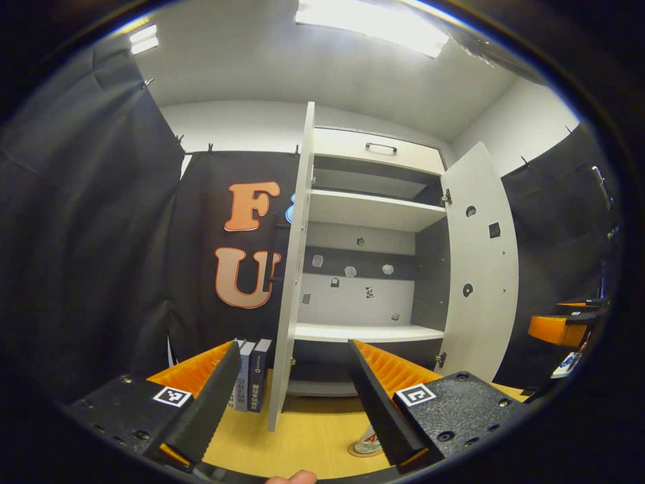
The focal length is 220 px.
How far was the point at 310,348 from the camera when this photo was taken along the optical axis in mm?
693

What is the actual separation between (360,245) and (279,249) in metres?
0.386

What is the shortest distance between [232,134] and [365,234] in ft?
5.818

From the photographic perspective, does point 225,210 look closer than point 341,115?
Yes

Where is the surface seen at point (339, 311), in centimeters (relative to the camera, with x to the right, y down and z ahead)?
(7.1, 30.1, 78.4)

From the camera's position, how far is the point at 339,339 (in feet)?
1.652

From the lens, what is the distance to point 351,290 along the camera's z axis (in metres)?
0.807

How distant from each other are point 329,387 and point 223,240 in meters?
0.862

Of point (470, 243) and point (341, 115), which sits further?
point (341, 115)

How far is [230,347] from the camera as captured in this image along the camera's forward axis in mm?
122

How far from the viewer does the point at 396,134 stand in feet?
7.030

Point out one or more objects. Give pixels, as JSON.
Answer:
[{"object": "bottle", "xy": [369, 444]}, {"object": "light wooden bench", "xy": [303, 437]}]

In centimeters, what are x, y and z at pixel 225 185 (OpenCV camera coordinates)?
(-51.8, -35.5, 104.1)

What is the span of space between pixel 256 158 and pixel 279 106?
4.431 feet

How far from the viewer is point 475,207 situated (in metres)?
0.501

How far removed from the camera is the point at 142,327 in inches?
22.83

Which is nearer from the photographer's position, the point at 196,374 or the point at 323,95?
the point at 196,374

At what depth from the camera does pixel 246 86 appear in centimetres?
164.0
